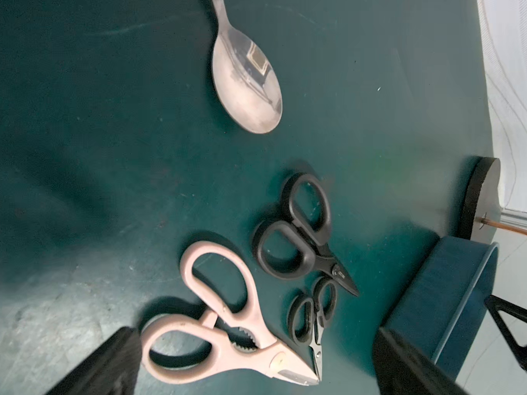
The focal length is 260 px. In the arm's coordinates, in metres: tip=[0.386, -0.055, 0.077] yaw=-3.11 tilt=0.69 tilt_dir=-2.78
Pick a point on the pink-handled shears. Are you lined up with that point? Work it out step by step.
Pink-handled shears: at (223, 326)
Going straight down, the gripper lands at: (190, 273)
Error right in the picture ≈ 0.023 m
Error up in the picture ≈ -0.048 m
Picture right, in the arm's axes = (cos(yaw), sin(yaw)) = (cos(-3.11), sin(-3.11)) = (-1.000, -0.032)
Picture up, in the arm's axes = (-sin(yaw), cos(yaw)) = (0.032, -1.000)
Move = error right · picture right + error up · picture up = 0.023 · (-1.000, -0.032) + (-0.048) · (0.032, -1.000) = (-0.025, 0.047) m
New position = tip + move = (0.386, -0.055) + (-0.025, 0.047) = (0.361, -0.008) m
Length of the move = √((-0.025)² + 0.047²) = 0.053 m
Lined up (within 0.02 m)? 0.053 ≥ 0.02, so no
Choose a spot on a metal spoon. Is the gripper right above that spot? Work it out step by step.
Metal spoon: at (248, 85)
Going straight down, the gripper lands at: (190, 273)
Error right in the picture ≈ 0.033 m
Error up in the picture ≈ 0.091 m
Picture right, in the arm's axes = (cos(yaw), sin(yaw)) = (cos(-3.11), sin(-3.11)) = (-1.000, -0.032)
Picture up, in the arm's axes = (-sin(yaw), cos(yaw)) = (0.032, -1.000)
Move = error right · picture right + error up · picture up = 0.033 · (-1.000, -0.032) + 0.091 · (0.032, -1.000) = (-0.030, -0.092) m
New position = tip + move = (0.386, -0.055) + (-0.030, -0.092) = (0.356, -0.147) m
Length of the move = √((-0.030)² + (-0.092)²) = 0.097 m
Lined up (within 0.02 m)? 0.097 ≥ 0.02, so no
